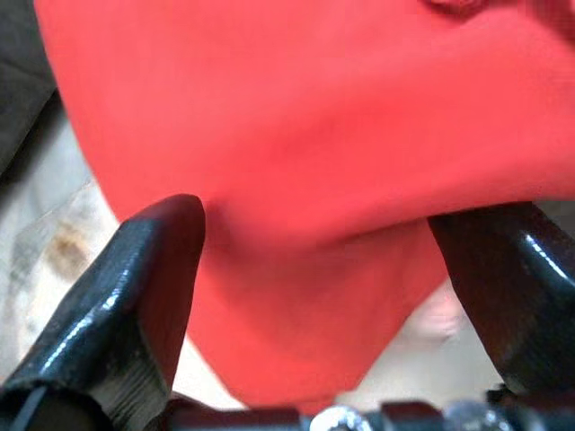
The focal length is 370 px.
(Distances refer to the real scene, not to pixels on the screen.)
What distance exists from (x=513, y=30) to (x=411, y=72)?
1.7cm

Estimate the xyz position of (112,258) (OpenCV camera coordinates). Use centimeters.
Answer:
(-2.9, 0.8, 6.1)

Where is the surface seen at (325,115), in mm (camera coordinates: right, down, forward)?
(9, -21, 81)

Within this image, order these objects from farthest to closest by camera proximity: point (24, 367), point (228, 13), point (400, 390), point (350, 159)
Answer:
point (400, 390)
point (228, 13)
point (350, 159)
point (24, 367)

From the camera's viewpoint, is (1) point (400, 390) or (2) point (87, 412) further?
(1) point (400, 390)

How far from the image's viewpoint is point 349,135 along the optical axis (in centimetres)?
7.8

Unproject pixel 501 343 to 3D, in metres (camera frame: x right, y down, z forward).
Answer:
(0.043, 0.026, 0.070)

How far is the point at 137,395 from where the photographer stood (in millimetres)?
61

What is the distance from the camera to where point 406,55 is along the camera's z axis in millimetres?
71

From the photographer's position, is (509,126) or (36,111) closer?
(509,126)

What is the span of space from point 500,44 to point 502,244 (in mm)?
36

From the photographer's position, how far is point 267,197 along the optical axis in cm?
9.2

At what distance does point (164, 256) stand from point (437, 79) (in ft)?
0.199

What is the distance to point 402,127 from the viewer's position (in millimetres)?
71

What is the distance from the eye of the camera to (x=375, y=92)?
7.4cm

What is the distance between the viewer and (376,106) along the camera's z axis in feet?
0.244

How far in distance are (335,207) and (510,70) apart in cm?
4.2

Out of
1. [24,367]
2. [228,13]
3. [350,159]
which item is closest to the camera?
[24,367]

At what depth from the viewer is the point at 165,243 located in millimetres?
67

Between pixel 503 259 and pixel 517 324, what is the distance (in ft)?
0.039

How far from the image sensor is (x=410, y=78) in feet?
0.229

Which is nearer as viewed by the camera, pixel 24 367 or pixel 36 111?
pixel 24 367

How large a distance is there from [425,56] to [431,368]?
18.54 inches
